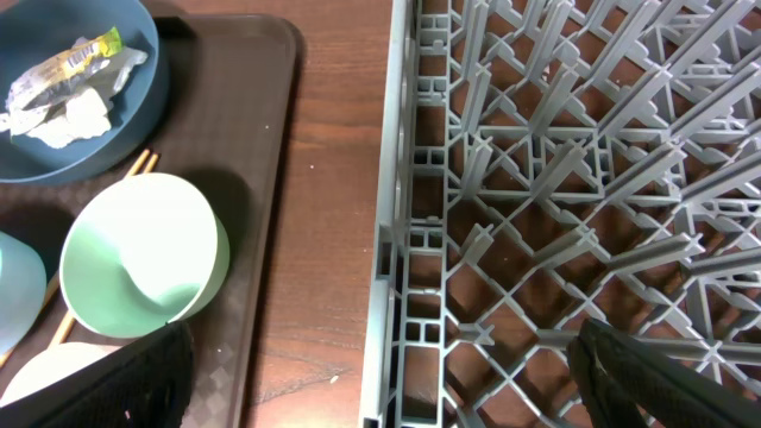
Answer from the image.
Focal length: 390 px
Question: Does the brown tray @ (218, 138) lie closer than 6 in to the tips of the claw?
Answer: no

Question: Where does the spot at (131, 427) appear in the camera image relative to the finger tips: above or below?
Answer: below

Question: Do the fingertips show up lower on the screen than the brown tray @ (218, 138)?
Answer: yes

